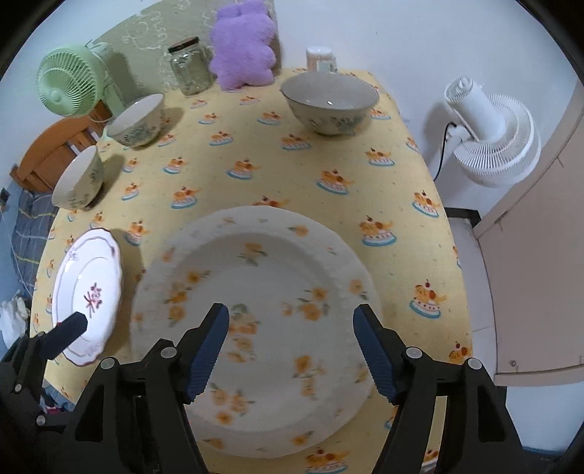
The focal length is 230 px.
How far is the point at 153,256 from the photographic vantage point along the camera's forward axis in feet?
0.744

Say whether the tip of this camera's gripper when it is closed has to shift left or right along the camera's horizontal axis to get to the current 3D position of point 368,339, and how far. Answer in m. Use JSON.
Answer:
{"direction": "right", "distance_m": 0.034}

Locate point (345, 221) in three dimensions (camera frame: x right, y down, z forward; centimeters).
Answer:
(5.8, -3.0, 22.8)

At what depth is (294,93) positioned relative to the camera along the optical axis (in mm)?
255

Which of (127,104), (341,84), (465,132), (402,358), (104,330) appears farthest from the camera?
(127,104)

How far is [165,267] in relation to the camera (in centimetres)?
17.5

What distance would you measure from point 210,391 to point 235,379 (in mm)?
25

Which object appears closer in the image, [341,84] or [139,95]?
[341,84]

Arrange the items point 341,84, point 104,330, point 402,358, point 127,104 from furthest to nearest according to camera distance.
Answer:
1. point 127,104
2. point 341,84
3. point 104,330
4. point 402,358

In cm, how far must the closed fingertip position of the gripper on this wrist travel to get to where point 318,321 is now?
5.0

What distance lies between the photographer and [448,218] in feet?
3.380

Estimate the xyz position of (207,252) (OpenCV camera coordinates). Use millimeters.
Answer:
(-71, 3, 183)

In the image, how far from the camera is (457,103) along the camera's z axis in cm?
30.3

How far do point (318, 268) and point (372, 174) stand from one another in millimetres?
156

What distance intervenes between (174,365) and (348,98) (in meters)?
0.350

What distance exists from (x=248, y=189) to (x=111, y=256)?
186mm

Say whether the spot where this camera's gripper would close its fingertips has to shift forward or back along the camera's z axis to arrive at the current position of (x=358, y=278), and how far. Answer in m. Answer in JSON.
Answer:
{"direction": "forward", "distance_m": 0.031}

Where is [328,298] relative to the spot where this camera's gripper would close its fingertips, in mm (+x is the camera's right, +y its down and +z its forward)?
(28, 1, 39)

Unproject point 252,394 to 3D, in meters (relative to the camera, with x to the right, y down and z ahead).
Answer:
(-0.030, 0.115, 0.150)

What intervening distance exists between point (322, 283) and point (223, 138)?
0.265m

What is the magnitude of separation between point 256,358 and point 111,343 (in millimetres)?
185

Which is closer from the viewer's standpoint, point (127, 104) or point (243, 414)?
point (243, 414)

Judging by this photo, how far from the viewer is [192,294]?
0.605 feet

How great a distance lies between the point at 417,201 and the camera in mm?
234

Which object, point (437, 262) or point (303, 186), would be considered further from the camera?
point (303, 186)

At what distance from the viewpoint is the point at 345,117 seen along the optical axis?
22.1cm

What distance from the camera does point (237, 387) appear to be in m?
0.153
